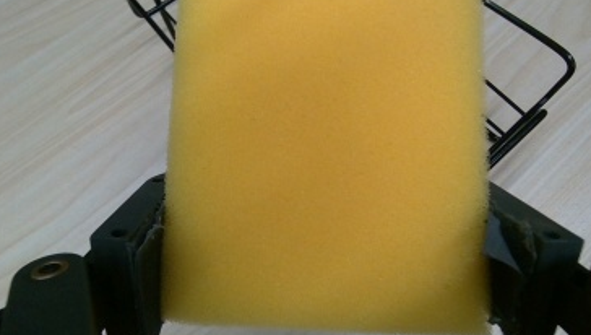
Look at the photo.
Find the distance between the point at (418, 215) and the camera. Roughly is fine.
Around 7 cm.
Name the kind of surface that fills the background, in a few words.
Pale wood-grain surface
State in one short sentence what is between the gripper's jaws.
A yellow sponge is between the gripper's two black jaws.
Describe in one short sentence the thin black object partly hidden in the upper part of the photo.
It is a black wire frame that looks like a rack or basket.
